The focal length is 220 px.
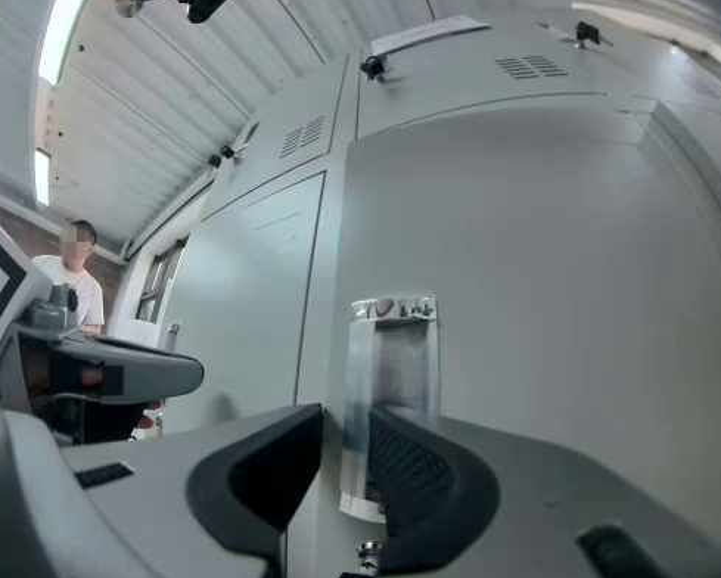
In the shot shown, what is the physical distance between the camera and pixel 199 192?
179.0 centimetres

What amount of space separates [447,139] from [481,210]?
71 millimetres

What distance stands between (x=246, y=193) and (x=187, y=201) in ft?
8.096

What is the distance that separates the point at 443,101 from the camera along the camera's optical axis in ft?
0.577

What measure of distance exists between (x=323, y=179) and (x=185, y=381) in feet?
0.695

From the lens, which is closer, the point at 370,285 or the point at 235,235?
the point at 370,285

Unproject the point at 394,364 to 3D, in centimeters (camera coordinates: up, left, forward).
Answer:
(-4.1, -1.9, 11.6)

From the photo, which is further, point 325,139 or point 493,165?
point 325,139

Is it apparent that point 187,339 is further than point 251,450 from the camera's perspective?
Yes

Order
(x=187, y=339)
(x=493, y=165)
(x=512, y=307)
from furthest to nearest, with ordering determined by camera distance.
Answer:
(x=187, y=339), (x=493, y=165), (x=512, y=307)

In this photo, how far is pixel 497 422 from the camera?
98mm

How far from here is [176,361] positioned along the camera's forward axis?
123 mm

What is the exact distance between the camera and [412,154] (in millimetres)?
158

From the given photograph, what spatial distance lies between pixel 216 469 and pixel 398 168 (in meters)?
0.194

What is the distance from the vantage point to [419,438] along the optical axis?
0.066 meters

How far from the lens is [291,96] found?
1.232 ft

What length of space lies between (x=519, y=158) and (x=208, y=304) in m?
0.318

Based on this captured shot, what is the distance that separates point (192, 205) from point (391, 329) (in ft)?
8.494

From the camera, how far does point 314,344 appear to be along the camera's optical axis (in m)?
0.140

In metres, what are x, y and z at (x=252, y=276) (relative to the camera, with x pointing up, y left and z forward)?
(0.012, 0.101, 0.194)

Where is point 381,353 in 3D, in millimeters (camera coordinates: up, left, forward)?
(-35, -12, 118)

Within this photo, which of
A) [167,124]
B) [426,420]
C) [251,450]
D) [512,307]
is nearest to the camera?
[251,450]

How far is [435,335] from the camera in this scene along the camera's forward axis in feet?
0.384
